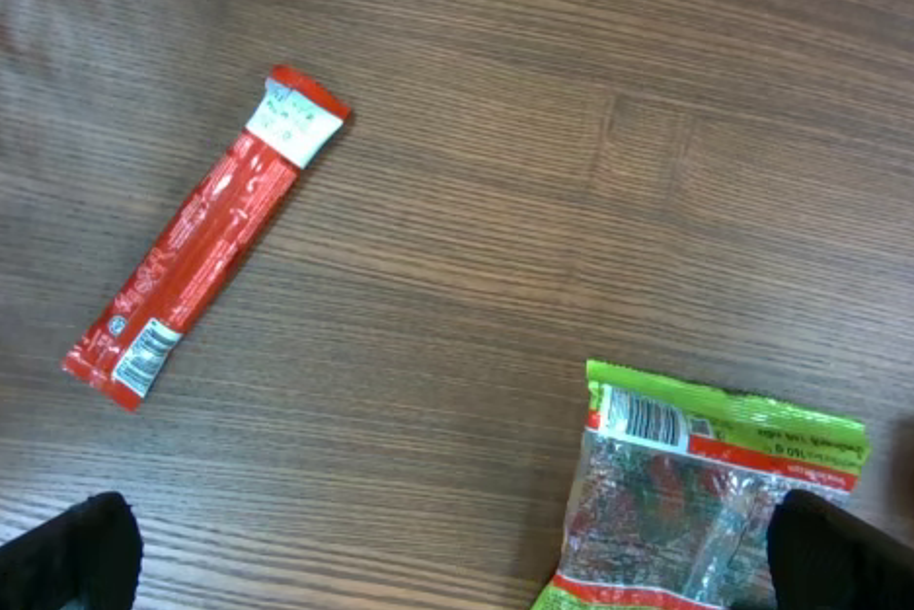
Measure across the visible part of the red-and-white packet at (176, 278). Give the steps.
Real span ~ 15.1 cm
Edge pixels: (97, 388), (316, 85)
Span in pixels = sqrt((316 - 97)**2 + (388 - 85)**2) = 374 px
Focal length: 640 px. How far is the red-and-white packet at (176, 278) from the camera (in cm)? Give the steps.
Depth = focal length * real span / span in pixels = 640 * 15.1 / 374 = 25.8 cm
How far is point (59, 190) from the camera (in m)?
0.251
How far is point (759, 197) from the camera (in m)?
0.282
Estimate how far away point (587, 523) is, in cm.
27.7
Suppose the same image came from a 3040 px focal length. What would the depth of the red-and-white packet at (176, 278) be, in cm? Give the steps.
Depth = focal length * real span / span in pixels = 3040 * 15.1 / 374 = 122.7 cm
